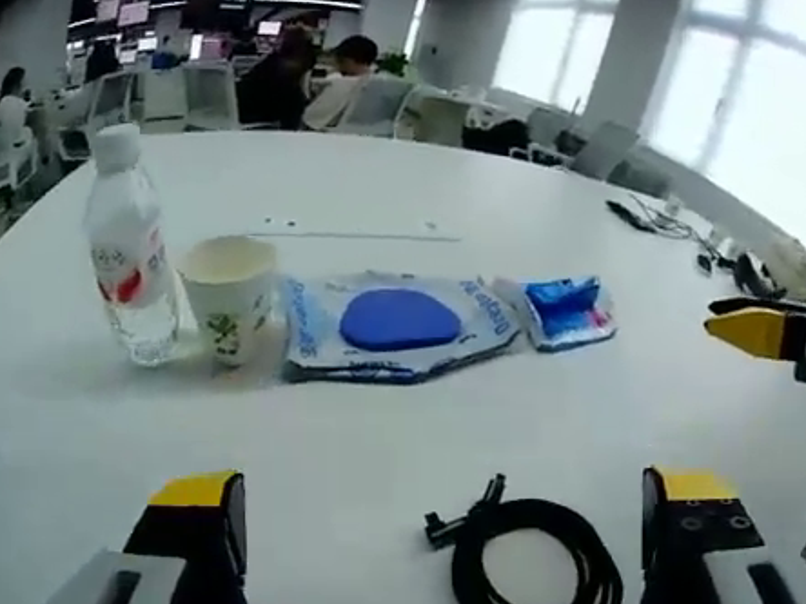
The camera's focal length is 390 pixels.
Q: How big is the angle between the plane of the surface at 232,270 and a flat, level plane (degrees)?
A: 3
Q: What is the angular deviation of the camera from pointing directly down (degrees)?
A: 55
